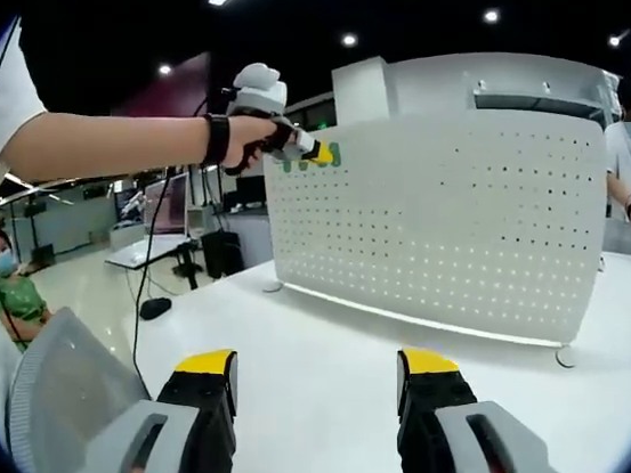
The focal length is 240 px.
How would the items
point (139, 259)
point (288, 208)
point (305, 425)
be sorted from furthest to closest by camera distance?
point (139, 259)
point (288, 208)
point (305, 425)

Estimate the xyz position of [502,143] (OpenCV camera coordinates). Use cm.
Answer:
(26.9, -13.6, 25.0)

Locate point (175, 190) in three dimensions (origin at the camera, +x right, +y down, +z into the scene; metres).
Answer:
(-0.533, -0.175, 0.796)

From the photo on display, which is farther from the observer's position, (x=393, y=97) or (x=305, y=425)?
(x=393, y=97)

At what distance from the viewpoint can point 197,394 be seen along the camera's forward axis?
0.064m

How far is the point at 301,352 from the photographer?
364mm

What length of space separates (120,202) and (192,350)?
18.516 ft

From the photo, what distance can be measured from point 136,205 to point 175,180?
4.008 metres

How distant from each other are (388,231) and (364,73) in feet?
9.289

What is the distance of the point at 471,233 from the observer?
12.39 inches

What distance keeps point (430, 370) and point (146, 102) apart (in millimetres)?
1034

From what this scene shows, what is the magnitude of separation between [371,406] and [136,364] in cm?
40.2

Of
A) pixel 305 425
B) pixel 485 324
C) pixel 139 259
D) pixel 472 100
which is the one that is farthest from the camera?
pixel 472 100

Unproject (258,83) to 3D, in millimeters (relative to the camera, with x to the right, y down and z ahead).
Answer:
(-74, -198, 261)

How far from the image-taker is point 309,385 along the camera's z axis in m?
0.288

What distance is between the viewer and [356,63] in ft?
7.909

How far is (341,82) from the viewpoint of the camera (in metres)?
2.614

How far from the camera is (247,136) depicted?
26.1cm

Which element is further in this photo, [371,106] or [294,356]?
[371,106]

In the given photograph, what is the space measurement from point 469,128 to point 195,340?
599mm

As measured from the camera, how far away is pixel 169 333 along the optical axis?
16.26 inches

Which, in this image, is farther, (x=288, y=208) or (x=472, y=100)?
(x=472, y=100)

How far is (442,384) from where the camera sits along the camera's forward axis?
0.068 m
